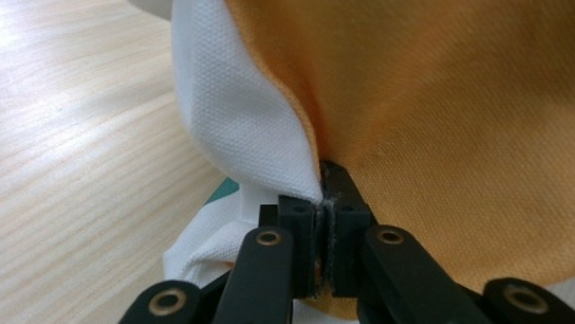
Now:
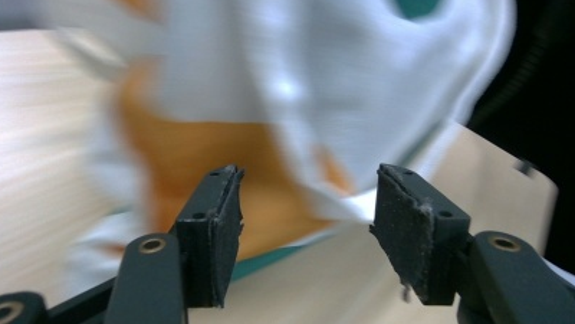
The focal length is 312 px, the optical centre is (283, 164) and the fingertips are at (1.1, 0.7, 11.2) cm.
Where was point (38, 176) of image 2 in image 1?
[104, 146]
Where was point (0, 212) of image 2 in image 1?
[65, 203]
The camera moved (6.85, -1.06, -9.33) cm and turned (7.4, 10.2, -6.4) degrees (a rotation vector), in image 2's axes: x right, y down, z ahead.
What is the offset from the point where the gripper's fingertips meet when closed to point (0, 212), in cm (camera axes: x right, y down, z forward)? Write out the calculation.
In image 1: (65, 203)
Lens distortion: small
With the camera's turn undone = (65, 203) rotated by (-7.4, -10.2, 6.4) degrees = (-43, 222)
Parallax in x = -43 − 0 = -43 px
Pixels from centre = -43 − 283 = -326 px
Depth = (focal length × move right − pixels from centre × move ahead) / parallax = (312 × 6.85 − (-326) × (-9.33)) / (-43) = (2137.2 − 3041.58) / (-43) = -904.38 / (-43) = 21.0 cm
Right of the camera = (x − centre x) × depth / focal length = (0 − 283) × 21.0 / 312 = -19.0 cm
Down from the camera = (y − centre y) × depth / focal length = (212 − 164) × 21.0 / 312 = 3.2 cm
Offset = (right, down, depth) − fingertips = (-19.0, 3.2, 21.0) − (1.1, 0.7, 11.2) = (-20.1, 2.5, 9.8) cm
Between the fingers? no
